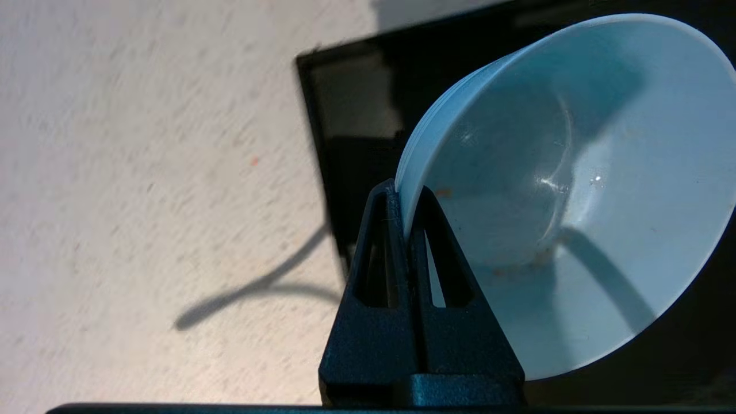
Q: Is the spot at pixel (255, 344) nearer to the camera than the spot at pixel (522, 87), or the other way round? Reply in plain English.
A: Between the spot at pixel (522, 87) and the spot at pixel (255, 344), the one that comes first in depth is the spot at pixel (522, 87).
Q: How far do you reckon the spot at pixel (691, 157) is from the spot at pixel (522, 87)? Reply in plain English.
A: Between the spot at pixel (691, 157) and the spot at pixel (522, 87), the distance is 6.4 cm.
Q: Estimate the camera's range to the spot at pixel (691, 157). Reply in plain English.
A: In this image, the depth of the spot at pixel (691, 157) is roughly 13.3 cm.
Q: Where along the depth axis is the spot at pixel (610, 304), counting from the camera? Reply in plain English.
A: From where the picture was taken, the spot at pixel (610, 304) is about 15.1 cm away.
